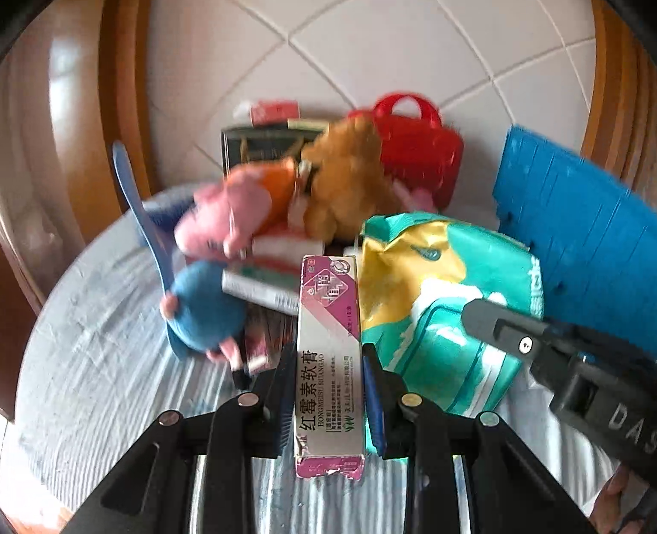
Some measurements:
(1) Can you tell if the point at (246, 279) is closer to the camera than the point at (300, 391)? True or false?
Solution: false
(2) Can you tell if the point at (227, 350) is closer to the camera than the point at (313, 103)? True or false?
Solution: true
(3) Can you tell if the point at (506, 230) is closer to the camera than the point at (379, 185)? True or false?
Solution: false
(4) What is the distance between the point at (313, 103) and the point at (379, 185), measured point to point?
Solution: ~41.8 cm
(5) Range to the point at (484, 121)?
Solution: ~57.2 cm
